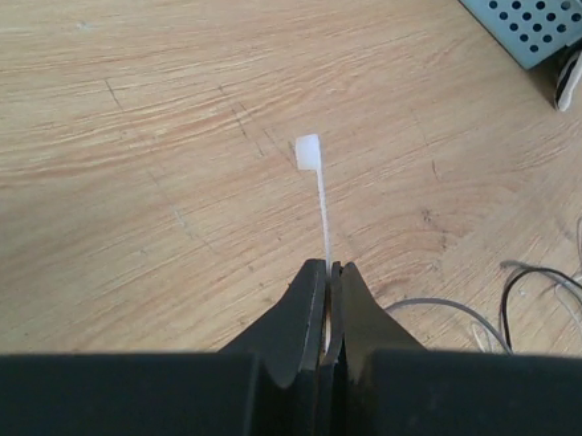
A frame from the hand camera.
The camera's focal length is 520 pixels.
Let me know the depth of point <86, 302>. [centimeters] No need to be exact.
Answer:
20 centimeters
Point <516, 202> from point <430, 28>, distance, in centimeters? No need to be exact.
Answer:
17 centimeters
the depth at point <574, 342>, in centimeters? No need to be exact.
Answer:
35 centimeters
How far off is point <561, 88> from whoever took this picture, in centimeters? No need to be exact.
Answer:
49 centimeters
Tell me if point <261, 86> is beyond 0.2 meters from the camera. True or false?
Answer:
true
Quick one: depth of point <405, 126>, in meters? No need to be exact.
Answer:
0.36 meters
